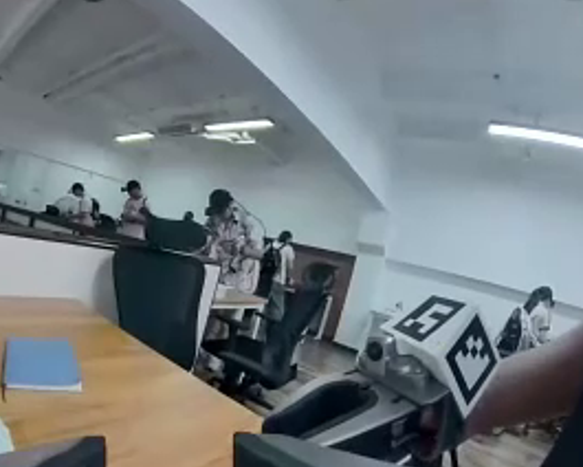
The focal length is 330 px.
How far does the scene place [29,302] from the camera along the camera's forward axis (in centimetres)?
79.6

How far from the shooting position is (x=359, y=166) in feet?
12.183

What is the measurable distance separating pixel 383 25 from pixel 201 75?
99.52 inches

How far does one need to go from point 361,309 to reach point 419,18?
359.6 cm

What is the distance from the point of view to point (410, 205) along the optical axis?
4.838 m

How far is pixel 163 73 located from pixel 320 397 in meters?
5.169

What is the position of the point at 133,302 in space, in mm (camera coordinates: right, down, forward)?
(-591, 262, 1133)

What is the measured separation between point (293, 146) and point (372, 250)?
212.0cm

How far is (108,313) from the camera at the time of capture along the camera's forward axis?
114.2 cm

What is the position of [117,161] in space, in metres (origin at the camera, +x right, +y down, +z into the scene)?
(-2.918, -1.333, 5.168)

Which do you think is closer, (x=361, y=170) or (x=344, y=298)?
(x=361, y=170)

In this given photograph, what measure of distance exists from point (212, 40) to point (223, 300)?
161.0cm

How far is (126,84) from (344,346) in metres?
5.311

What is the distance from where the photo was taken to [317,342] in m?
4.925

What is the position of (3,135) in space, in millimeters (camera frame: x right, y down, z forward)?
(-4603, -1859, 4065)

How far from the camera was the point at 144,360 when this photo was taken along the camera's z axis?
0.729m

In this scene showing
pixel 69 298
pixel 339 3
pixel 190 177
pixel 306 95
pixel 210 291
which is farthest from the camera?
pixel 190 177

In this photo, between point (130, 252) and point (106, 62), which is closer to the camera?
point (130, 252)

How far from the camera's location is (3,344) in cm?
50.1

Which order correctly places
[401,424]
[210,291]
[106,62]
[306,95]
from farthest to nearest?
[106,62], [306,95], [210,291], [401,424]

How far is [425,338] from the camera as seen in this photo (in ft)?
0.873

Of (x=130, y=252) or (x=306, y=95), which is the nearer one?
(x=130, y=252)

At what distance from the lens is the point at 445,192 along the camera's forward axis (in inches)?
183.33
